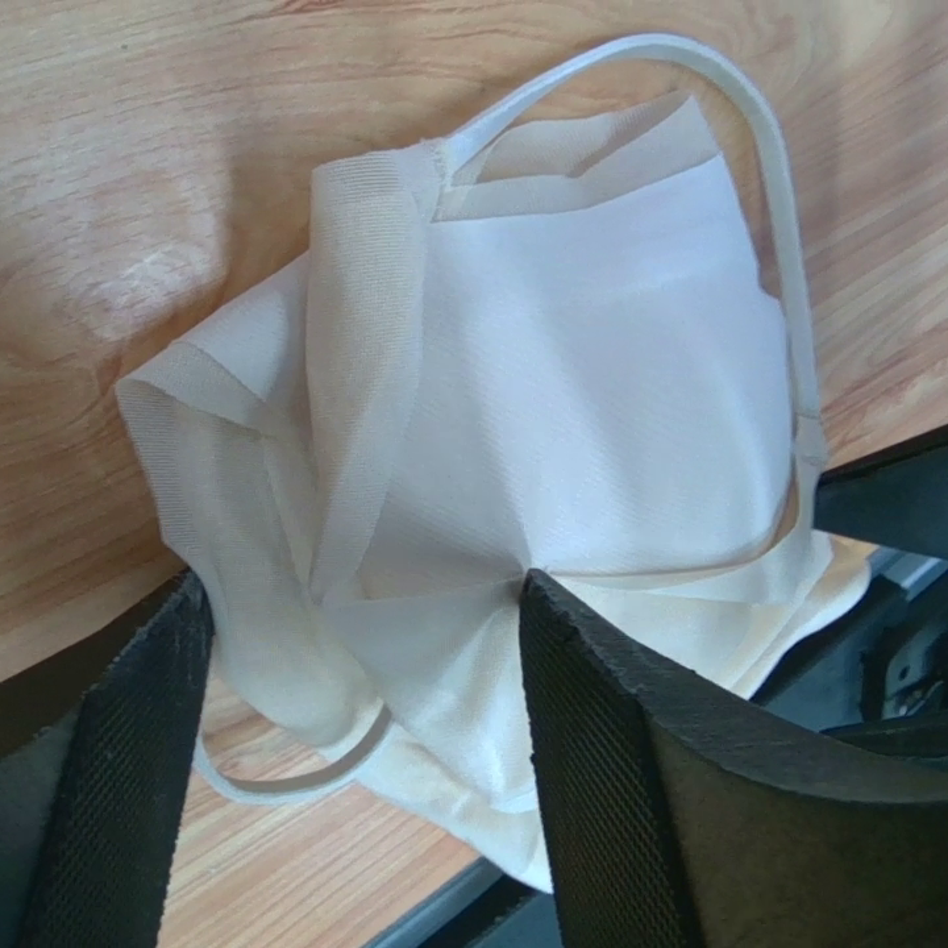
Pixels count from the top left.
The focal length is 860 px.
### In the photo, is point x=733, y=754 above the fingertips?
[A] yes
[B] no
B

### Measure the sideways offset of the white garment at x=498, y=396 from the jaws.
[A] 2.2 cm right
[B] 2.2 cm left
A

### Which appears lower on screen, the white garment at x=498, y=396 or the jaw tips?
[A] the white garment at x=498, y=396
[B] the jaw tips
B

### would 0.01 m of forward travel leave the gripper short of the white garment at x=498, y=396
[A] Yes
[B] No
A

